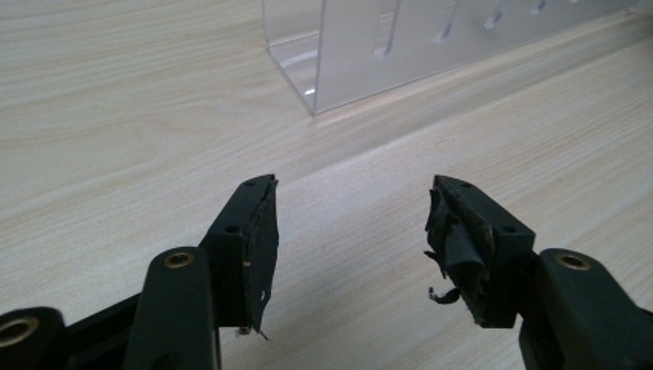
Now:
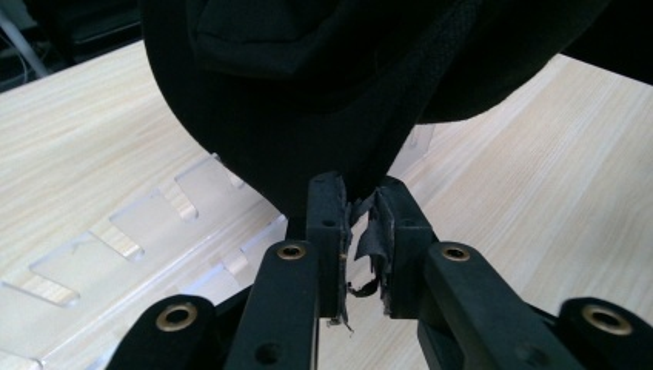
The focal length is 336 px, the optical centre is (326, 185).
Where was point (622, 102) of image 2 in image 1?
out of view
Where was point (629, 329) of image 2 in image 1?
on the gripper
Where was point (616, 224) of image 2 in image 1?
out of view
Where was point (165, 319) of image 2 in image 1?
on the gripper
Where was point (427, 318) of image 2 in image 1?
on the gripper
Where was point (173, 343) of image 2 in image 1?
on the gripper
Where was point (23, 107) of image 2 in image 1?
out of view
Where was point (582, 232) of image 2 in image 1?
out of view
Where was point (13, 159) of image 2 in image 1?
out of view
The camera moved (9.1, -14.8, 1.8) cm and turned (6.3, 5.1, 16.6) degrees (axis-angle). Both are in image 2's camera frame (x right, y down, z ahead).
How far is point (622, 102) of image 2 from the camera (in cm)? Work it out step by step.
In image 1: out of view, so can't triangulate
Depth ≈ 34.8 cm
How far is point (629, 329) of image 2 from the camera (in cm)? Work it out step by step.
In image 1: it moves with the camera, so can't triangulate
Depth ≈ 5.4 cm
